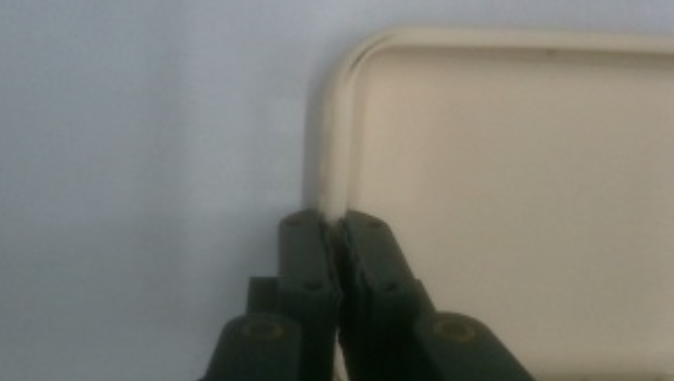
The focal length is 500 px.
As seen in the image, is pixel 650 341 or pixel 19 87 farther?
pixel 650 341

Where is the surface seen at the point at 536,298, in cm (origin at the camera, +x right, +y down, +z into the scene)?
(4.8, 2.7, 12.5)

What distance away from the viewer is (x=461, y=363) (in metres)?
0.063

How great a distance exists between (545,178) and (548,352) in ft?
0.131

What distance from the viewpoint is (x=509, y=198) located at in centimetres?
12.1

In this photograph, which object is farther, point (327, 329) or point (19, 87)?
point (19, 87)

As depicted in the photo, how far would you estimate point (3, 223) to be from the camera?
0.325 ft

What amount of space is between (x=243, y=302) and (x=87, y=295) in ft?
0.116

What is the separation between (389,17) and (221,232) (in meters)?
0.060

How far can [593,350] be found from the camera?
4.43 inches

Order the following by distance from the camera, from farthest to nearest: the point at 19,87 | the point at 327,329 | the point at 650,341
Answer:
1. the point at 650,341
2. the point at 19,87
3. the point at 327,329

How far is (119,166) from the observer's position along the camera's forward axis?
0.103 meters

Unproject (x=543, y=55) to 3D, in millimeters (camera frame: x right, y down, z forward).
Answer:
(46, -30, 119)

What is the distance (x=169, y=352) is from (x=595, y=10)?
0.126 metres

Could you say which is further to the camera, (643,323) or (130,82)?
(643,323)

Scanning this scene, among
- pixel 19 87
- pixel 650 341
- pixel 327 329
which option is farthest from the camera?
pixel 650 341

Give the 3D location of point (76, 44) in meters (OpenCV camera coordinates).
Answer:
(-0.054, -0.030, 0.098)

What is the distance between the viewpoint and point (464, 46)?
115 mm

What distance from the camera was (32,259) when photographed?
101 millimetres

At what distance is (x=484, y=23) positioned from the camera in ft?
0.381

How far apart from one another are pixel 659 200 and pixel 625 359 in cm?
4.1

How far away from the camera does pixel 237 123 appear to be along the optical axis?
107 millimetres
